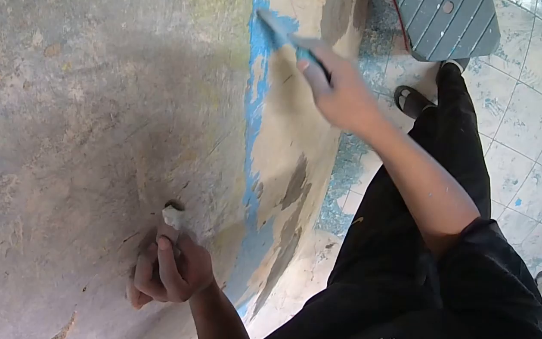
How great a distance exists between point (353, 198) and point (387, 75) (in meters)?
0.744

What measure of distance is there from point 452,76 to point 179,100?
973 mm

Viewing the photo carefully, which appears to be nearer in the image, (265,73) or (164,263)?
(164,263)

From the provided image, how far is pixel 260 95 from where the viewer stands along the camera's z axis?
15.76 inches

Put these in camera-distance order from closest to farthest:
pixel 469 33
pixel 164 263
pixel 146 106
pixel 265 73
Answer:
pixel 146 106
pixel 164 263
pixel 265 73
pixel 469 33

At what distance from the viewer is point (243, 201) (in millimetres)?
498

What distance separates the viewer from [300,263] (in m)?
1.580

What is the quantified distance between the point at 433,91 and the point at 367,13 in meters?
0.427

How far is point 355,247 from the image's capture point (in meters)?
0.585

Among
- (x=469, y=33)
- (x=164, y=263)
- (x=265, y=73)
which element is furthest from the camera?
(x=469, y=33)

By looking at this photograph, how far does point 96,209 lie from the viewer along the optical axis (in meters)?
0.198

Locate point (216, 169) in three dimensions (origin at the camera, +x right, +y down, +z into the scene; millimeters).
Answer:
(-75, 0, 365)

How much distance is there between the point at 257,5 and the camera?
0.987 feet

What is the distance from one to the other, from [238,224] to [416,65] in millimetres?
954

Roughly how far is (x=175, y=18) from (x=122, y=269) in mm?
275

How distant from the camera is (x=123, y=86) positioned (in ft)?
0.605

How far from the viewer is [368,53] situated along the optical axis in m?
1.008

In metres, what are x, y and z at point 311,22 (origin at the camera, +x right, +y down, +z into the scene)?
(0.084, -0.293, 0.470)

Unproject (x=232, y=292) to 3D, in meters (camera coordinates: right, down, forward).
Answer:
(-0.102, 0.337, 0.662)

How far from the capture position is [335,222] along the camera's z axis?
165.6 centimetres

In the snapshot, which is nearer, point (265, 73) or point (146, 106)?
point (146, 106)

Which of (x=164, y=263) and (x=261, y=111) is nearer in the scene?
(x=164, y=263)

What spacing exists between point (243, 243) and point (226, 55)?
0.428 m
